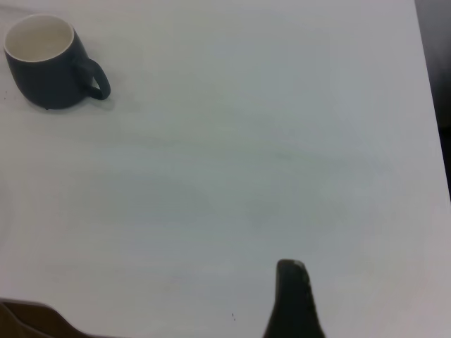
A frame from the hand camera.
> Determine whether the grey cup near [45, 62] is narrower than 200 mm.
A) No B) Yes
B
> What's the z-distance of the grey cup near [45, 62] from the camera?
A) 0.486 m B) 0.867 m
A
